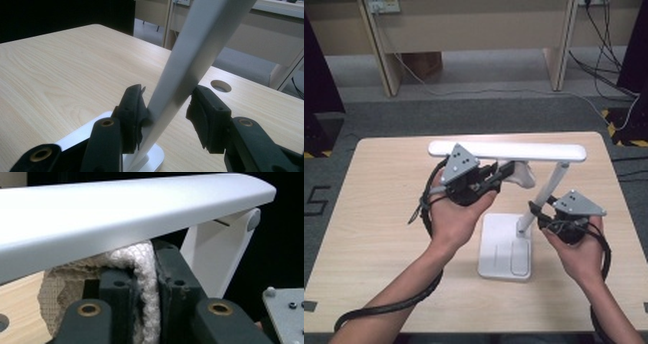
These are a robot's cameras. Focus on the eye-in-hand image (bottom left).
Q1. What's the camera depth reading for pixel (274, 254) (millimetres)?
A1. 1063

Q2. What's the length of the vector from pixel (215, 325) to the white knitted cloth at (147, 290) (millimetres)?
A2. 27

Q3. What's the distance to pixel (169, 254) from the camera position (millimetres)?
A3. 102

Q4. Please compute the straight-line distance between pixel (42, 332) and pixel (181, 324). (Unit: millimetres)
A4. 414

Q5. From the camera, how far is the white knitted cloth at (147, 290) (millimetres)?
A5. 88

